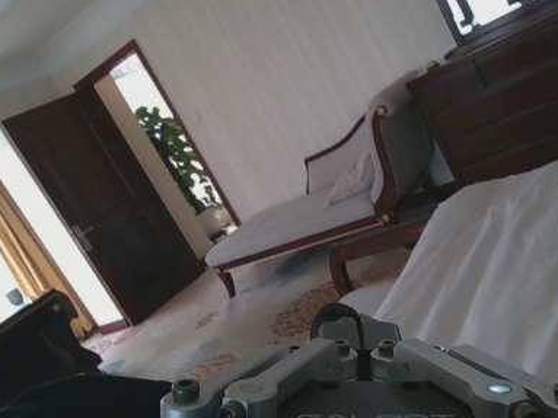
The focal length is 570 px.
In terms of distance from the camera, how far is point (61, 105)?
4838mm

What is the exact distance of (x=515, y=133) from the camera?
112.70 inches

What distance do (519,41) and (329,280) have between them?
165.4cm

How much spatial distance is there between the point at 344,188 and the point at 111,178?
94.78 inches

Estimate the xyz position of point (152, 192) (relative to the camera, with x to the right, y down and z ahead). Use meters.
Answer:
(-1.111, -0.142, 5.152)

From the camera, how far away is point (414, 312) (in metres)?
1.16

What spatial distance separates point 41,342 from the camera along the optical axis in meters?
3.06

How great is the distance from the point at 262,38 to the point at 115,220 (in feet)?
6.63

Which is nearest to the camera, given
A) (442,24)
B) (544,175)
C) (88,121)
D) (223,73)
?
(544,175)

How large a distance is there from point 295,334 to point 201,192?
121.86 inches

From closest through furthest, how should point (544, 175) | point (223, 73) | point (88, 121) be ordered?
1. point (544, 175)
2. point (223, 73)
3. point (88, 121)

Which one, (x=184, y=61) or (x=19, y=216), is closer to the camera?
(x=184, y=61)

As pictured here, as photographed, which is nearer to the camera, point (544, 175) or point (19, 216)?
point (544, 175)

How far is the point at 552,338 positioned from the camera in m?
0.84

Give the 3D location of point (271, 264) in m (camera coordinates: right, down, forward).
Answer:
(-0.047, 0.415, 4.290)

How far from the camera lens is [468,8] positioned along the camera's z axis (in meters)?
3.11

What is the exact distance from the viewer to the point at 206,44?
414.6cm

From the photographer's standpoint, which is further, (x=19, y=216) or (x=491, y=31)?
(x=19, y=216)

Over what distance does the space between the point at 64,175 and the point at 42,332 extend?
193.9 cm

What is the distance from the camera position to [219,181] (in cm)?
464.2

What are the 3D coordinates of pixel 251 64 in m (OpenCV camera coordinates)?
(-0.189, -1.017, 4.028)

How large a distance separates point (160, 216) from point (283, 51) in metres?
2.02

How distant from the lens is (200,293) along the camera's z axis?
462.1 centimetres
